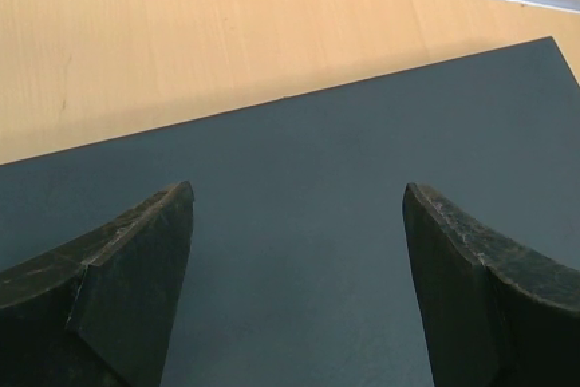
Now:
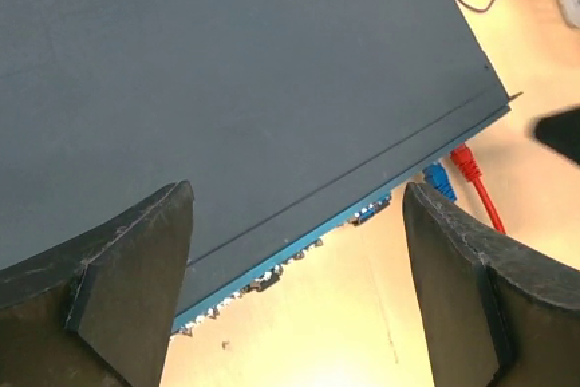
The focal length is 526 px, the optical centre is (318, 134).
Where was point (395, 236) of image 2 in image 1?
out of view
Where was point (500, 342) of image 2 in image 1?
on the gripper
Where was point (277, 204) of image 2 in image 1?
out of view
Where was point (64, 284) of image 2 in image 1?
on the gripper
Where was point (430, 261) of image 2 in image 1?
on the gripper
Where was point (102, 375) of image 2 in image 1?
on the gripper
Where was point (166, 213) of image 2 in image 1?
on the gripper
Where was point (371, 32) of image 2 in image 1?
out of view
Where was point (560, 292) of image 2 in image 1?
on the gripper
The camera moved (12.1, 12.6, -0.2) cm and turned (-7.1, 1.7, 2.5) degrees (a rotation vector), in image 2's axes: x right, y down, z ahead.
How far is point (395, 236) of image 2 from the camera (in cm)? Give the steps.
In image 1: out of view, so can't triangulate
Depth ≈ 33.8 cm
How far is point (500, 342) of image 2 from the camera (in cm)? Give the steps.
In image 1: it moves with the camera, so can't triangulate
Depth ≈ 7.4 cm
